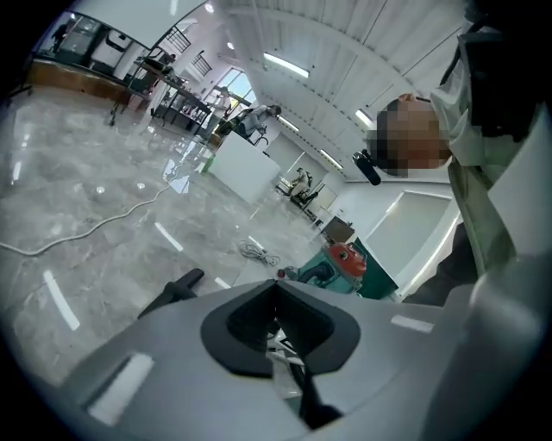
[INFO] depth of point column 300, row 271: 0.72 m.
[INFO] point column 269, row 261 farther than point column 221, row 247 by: 0.17 m.
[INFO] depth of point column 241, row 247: 0.75 m.
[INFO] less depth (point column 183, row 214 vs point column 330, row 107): Point column 183, row 214.
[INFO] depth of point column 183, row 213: 0.63 m.
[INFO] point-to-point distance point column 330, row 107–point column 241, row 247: 3.88 m.
